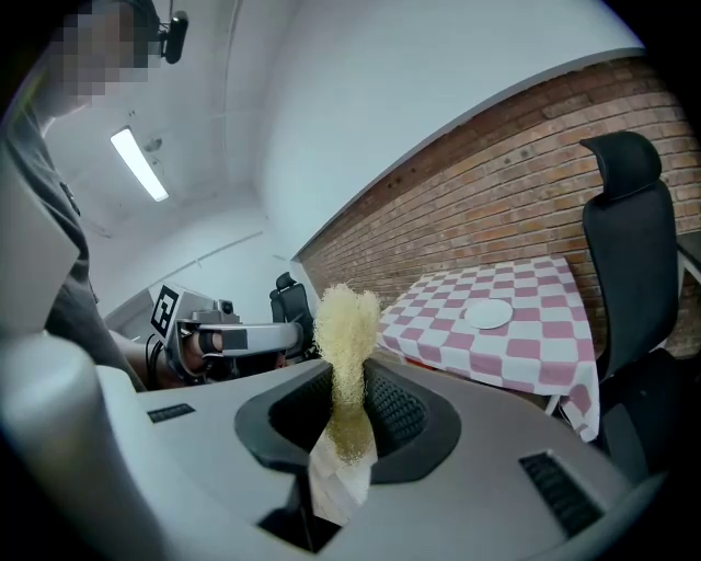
the spot at pixel (410, 352) compared to the plate at (487, 315), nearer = plate at (487, 315)
the spot at pixel (469, 212) z-depth (centimetres) = 68.3
direct distance the plate at (487, 315)–the spot at pixel (236, 205) (centimetres) = 360.5
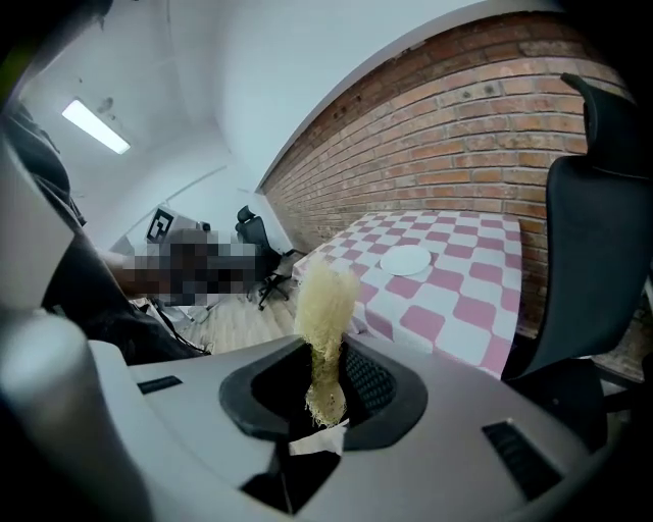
the spot at pixel (280, 203) compared to the white plate at (406, 261), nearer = white plate at (406, 261)
the spot at pixel (347, 180) z-depth (centimetres) = 96.5
direct distance the spot at pixel (404, 238)–the white plate at (406, 261) (centimetres) = 15.7
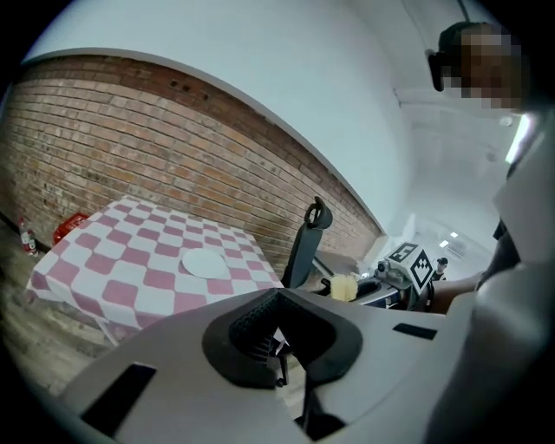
the black office chair at (304, 244) compared to the white plate at (203, 262), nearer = white plate
the spot at pixel (251, 102) z-depth (centimetres) = 50.7
direct distance the spot at pixel (184, 292)–the white plate at (203, 262) (centimetres) = 14.7
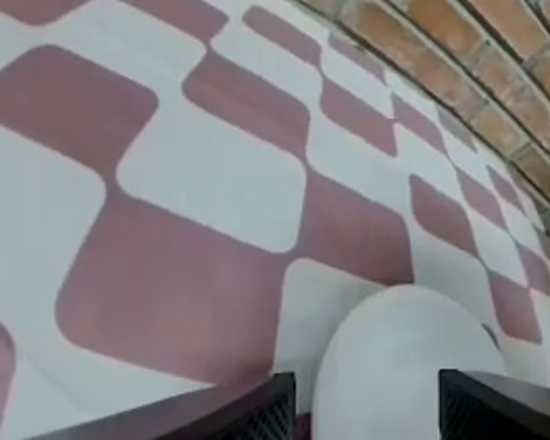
the plate at (405, 403) z-depth (centimetres) = 13.7
direct distance the plate at (405, 403)–the spot at pixel (486, 99) (centimetres) = 42.0
